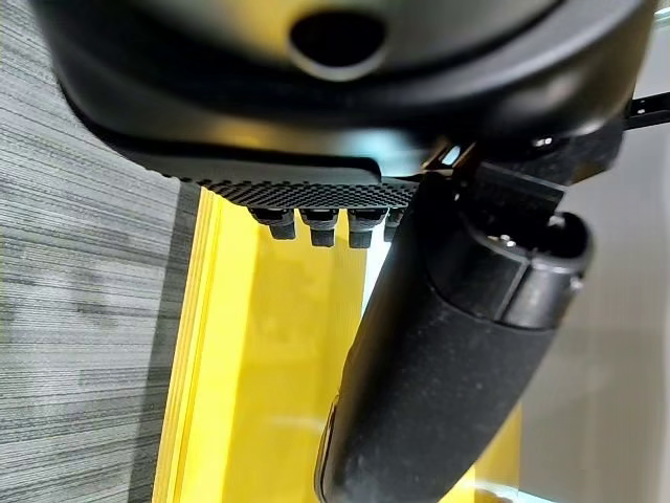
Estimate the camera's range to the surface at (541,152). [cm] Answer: ~5.5 cm.
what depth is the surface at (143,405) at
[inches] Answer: ~23.9 in.
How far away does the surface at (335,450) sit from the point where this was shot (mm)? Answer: ~85 mm.
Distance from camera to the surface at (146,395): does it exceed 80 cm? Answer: No.
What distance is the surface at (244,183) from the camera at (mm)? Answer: ~79 mm.
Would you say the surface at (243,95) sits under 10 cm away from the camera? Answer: Yes.
